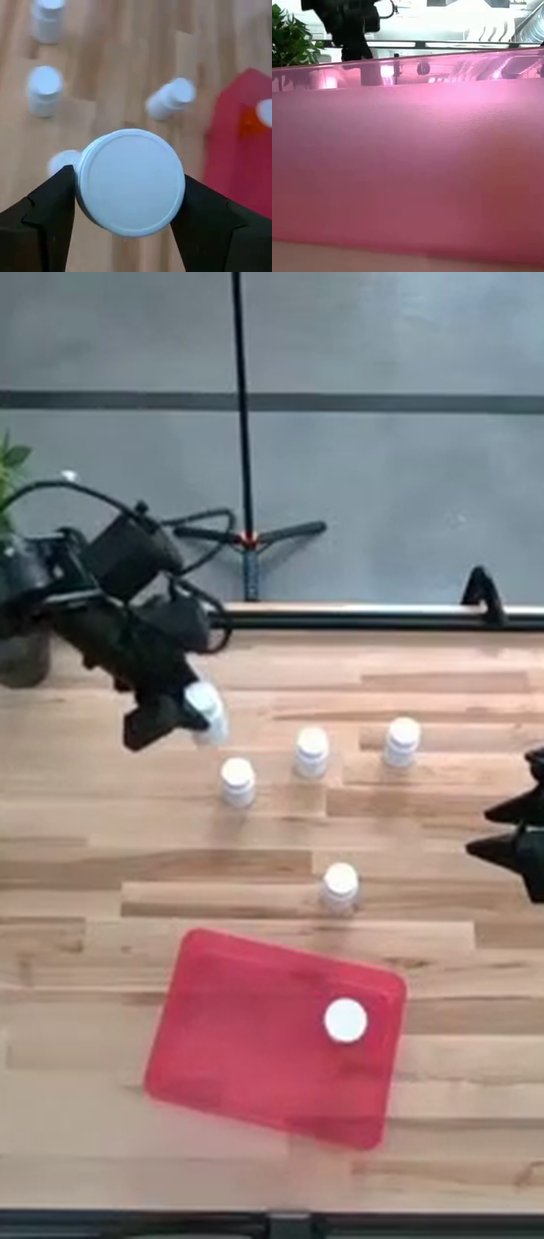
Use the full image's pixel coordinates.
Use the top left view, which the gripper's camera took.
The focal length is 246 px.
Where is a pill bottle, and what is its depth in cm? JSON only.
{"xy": [130, 181], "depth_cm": 7.9}
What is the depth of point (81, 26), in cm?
38.7
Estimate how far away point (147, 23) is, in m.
0.43
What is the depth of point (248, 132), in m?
0.41
